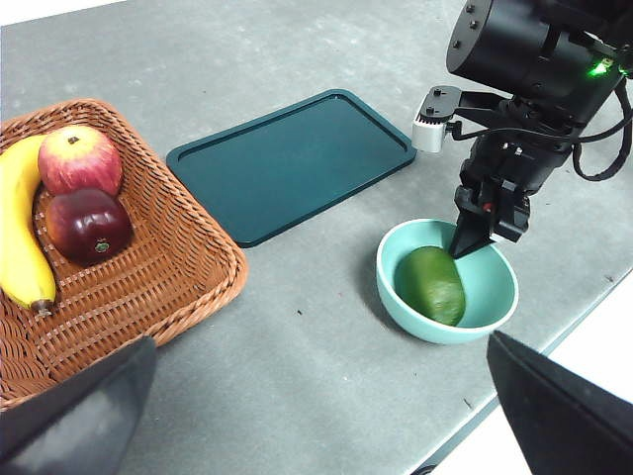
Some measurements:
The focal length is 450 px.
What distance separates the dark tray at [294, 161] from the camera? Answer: 51.7 centimetres
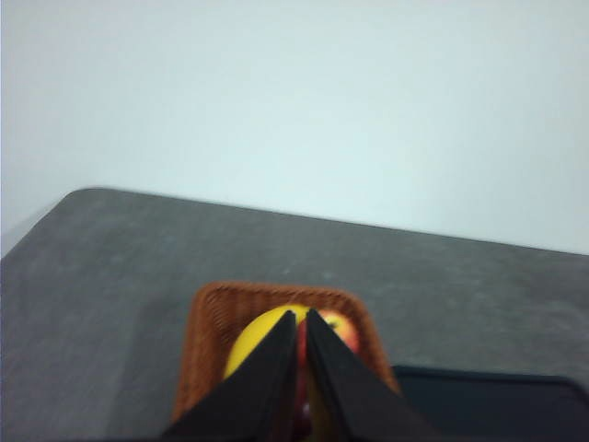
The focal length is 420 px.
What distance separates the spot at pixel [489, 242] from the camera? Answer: 86.8 centimetres
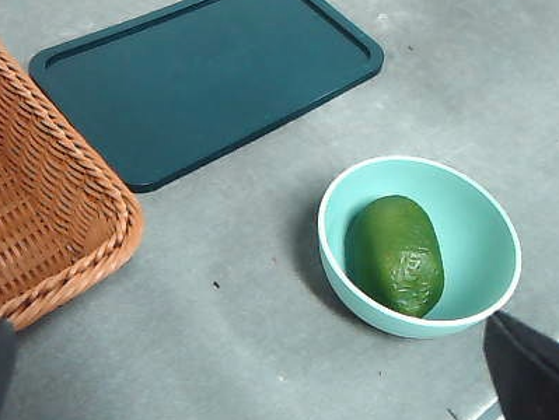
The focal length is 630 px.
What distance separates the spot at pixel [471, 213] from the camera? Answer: 41.6 centimetres
